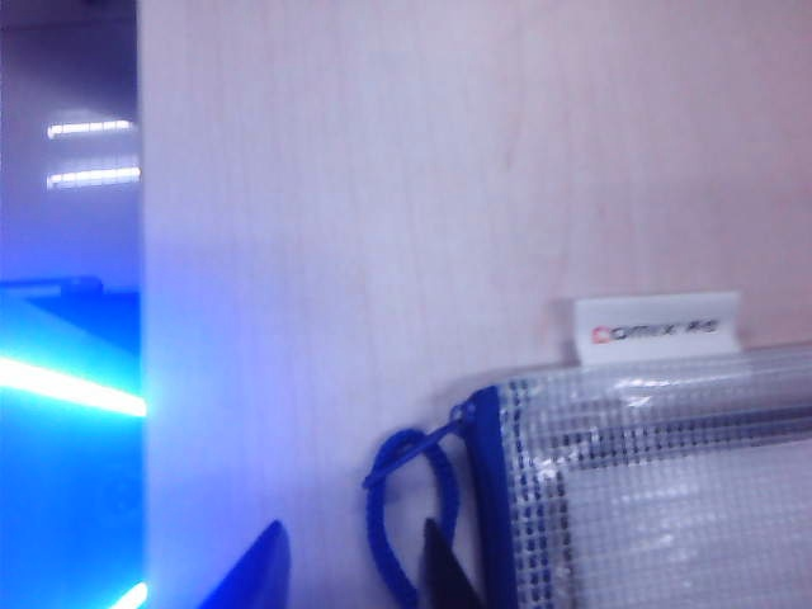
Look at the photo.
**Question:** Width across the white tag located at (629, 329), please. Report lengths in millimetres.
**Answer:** 16 mm

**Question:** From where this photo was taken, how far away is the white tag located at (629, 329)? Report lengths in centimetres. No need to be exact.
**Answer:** 15 cm

